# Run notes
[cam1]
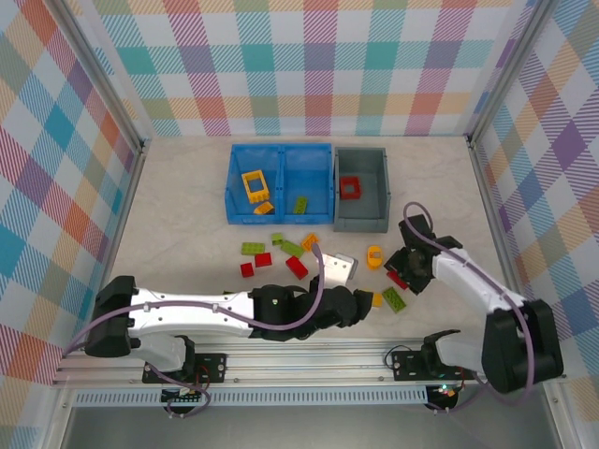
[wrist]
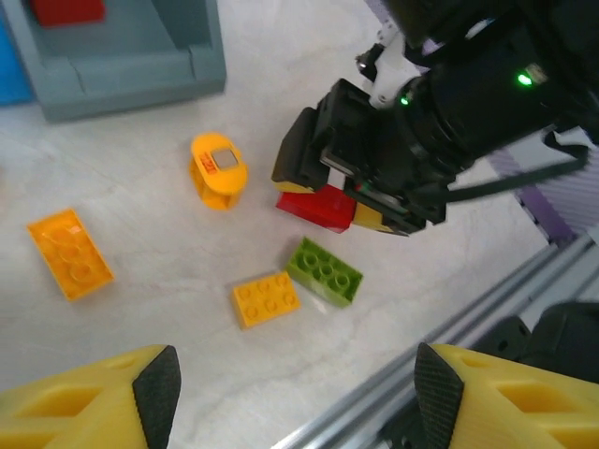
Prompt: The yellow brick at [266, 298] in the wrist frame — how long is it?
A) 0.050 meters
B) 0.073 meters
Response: A

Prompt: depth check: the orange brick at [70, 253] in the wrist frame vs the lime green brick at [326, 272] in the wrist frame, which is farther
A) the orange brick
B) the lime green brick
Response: B

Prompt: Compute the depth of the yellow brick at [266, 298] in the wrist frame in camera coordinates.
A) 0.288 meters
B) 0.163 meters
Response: A

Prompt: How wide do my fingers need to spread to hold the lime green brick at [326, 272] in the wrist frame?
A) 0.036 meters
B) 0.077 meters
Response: A

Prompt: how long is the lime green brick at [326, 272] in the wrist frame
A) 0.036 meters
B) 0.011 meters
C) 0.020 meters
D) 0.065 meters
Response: D

